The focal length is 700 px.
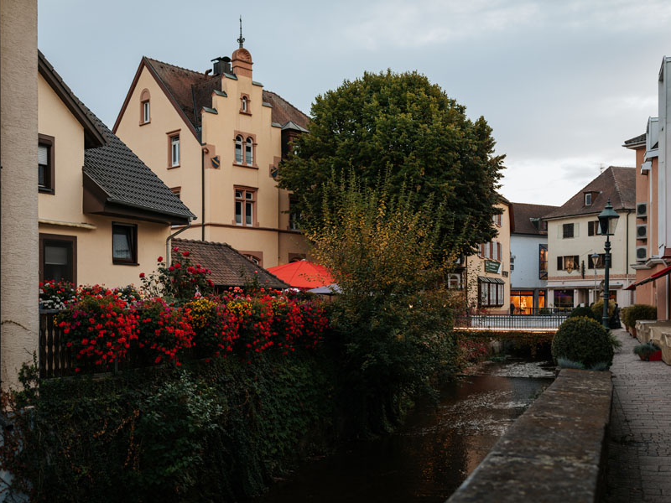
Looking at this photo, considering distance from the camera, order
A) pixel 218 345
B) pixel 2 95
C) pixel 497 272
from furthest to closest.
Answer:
pixel 497 272
pixel 218 345
pixel 2 95

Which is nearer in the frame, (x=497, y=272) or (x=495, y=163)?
(x=495, y=163)

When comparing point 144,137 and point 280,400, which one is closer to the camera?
point 280,400

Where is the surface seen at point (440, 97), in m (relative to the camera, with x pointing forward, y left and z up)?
(33.08, -5.00, 7.30)

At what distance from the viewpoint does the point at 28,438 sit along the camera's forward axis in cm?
898

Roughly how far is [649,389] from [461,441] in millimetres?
4592

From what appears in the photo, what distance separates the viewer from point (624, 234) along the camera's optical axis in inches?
2417

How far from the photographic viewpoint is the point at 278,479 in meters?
12.8

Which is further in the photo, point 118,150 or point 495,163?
point 495,163

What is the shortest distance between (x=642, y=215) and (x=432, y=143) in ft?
52.0

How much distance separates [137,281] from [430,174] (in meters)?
15.3

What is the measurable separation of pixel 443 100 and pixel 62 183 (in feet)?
65.4

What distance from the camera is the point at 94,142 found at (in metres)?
19.5

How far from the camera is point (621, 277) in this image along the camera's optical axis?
6229cm

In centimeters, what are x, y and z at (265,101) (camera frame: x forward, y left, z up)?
(3806, 381, 816)

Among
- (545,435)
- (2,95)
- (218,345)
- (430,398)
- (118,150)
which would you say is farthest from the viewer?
(118,150)

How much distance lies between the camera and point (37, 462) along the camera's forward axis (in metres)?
8.97

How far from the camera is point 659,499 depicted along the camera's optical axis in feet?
18.6

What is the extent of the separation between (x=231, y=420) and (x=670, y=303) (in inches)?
1067

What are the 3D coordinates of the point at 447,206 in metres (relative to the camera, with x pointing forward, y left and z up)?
(31.19, -5.01, 2.01)

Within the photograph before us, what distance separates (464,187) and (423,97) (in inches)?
178

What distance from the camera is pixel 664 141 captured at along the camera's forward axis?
2543 cm

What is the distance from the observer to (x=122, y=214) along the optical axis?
19582 millimetres
